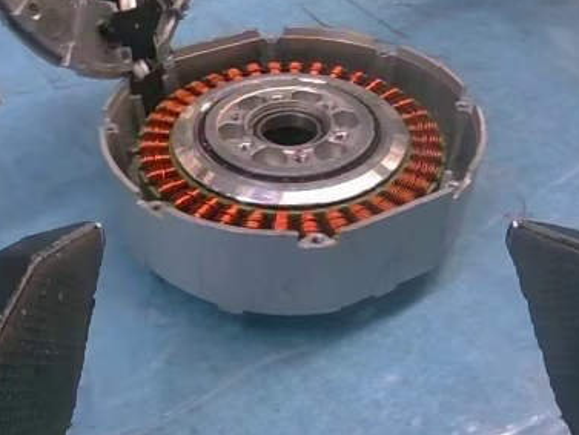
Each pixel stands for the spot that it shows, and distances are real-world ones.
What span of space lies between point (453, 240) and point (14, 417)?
109mm

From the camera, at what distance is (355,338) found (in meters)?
0.139

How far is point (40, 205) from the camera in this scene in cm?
17.0

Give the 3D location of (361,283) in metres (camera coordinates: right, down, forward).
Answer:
(0.015, 0.014, 0.133)

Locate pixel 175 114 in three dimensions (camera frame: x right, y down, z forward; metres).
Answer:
(-0.031, -0.028, 0.164)

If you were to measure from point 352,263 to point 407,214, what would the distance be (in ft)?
0.050

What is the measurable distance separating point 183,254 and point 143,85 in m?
0.058

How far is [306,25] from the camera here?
0.259 meters

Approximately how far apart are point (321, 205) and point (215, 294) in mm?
31

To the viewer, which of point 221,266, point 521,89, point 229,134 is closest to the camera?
point 221,266

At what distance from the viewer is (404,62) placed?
173 millimetres

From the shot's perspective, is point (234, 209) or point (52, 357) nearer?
point (52, 357)

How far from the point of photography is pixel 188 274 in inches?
5.31

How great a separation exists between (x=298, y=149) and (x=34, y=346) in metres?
0.089

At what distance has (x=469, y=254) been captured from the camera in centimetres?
15.8

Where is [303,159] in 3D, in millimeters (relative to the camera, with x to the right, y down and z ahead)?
(3, -14, 148)

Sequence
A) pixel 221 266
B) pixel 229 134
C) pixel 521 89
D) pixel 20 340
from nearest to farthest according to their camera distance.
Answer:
pixel 20 340
pixel 221 266
pixel 229 134
pixel 521 89

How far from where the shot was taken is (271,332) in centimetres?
14.0

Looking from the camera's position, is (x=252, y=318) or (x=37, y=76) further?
(x=37, y=76)

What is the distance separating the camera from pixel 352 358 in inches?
5.31

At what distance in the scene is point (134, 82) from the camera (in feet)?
0.533

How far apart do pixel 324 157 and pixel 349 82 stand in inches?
1.27
